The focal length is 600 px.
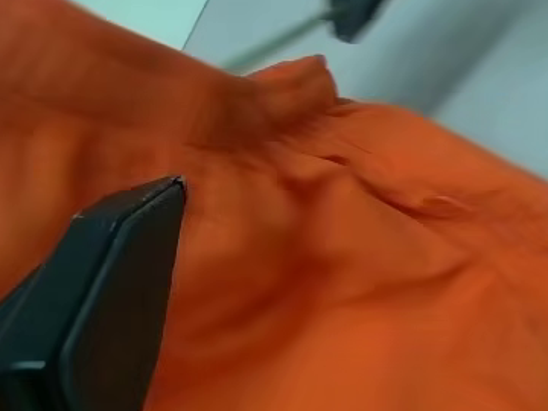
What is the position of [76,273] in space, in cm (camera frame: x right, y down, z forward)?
(-2.3, 0.8, 7.2)

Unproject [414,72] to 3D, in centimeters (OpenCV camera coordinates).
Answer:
(9.2, -8.8, 38.1)

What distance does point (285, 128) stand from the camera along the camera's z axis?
0.301 metres

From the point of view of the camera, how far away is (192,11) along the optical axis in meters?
0.557

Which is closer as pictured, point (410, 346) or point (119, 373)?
point (119, 373)

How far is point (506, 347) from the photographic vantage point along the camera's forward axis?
248 mm

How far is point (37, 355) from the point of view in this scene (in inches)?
2.47

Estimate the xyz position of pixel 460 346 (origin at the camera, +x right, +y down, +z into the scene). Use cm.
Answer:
(8.0, 6.1, 25.5)

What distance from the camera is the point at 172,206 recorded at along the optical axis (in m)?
0.098

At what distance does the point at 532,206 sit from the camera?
26.3 centimetres

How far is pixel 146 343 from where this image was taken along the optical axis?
8.6 centimetres

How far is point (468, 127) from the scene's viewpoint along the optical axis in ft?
1.092

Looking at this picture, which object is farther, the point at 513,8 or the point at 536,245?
the point at 513,8

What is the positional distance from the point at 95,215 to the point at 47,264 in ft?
0.034

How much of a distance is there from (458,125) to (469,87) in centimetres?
3.4

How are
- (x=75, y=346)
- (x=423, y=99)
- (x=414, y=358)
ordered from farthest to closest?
(x=423, y=99)
(x=414, y=358)
(x=75, y=346)

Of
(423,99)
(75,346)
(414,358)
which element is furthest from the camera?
(423,99)

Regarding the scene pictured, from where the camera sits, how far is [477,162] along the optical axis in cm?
28.0

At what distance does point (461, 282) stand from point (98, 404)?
225 millimetres

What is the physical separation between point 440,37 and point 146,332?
1.181ft

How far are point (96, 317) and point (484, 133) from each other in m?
0.297

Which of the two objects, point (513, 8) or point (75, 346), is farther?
point (513, 8)

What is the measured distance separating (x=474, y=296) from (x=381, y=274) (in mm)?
43
